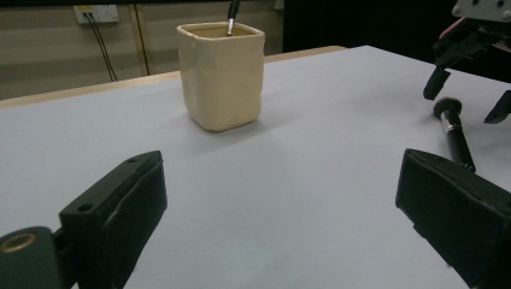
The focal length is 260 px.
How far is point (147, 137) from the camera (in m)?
0.30
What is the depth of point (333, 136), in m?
0.32
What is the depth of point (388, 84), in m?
0.47
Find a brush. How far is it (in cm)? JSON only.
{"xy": [453, 129], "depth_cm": 31.5}
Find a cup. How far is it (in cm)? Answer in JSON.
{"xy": [222, 75], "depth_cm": 27.2}
